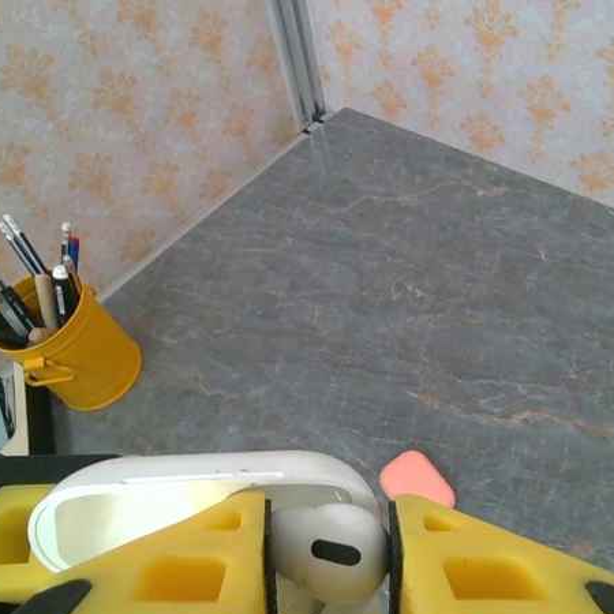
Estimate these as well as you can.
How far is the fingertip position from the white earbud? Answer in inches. ~0.3in
